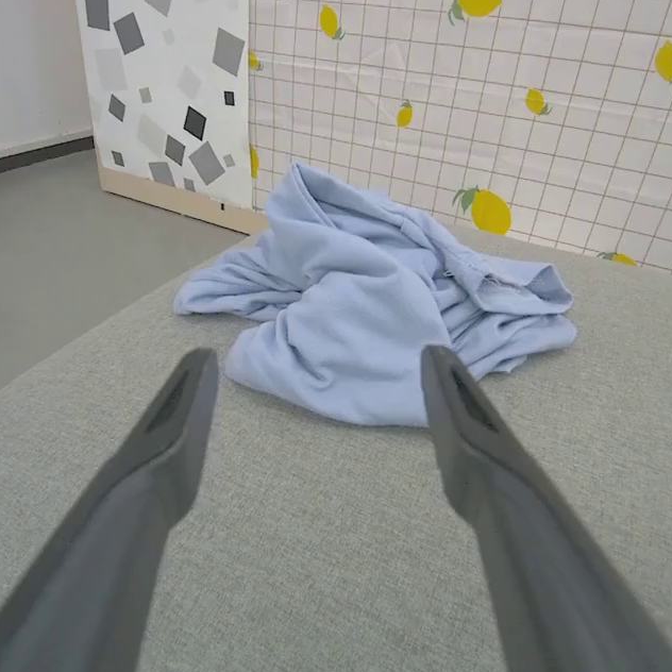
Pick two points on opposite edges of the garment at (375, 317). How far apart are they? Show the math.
True span ≈ 13.1 cm
Edges: (333, 417), (420, 211)
Span in the image = √((420 − 333)² + (417 − 211)²) = 224 px
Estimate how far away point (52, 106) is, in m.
1.675
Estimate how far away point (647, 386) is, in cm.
30.7
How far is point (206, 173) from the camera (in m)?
1.277
